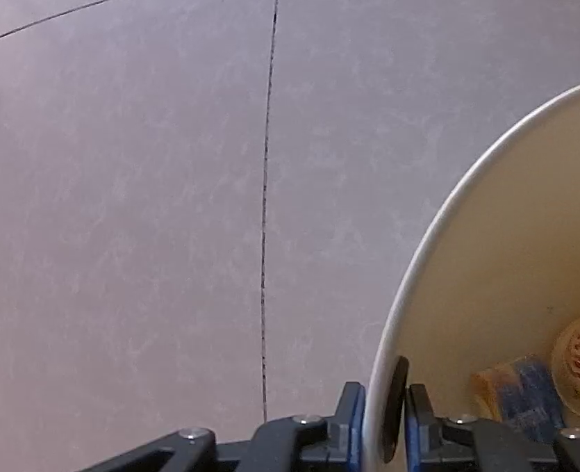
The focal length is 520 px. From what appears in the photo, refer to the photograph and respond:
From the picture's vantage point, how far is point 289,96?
1.425 ft

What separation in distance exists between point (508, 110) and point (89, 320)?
1.269 feet

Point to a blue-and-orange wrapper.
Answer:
(519, 389)

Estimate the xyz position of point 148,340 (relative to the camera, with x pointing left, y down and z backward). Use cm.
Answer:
(11.4, 8.0, -40.6)

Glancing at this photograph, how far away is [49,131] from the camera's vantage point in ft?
1.580

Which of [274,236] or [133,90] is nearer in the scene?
[274,236]

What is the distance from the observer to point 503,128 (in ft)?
1.290

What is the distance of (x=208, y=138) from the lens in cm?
43.9

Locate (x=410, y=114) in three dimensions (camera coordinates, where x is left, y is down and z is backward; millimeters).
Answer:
(-93, -98, -410)

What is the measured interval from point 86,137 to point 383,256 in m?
0.296

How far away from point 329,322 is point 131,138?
0.240m

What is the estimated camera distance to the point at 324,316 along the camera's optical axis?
1.256 feet

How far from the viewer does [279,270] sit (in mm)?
398

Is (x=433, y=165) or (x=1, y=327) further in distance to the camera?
(x=1, y=327)

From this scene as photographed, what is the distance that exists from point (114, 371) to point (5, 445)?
15.2 cm

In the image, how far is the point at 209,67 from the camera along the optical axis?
459 millimetres

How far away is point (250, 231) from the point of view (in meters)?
0.410

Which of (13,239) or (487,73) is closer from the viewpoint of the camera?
(487,73)
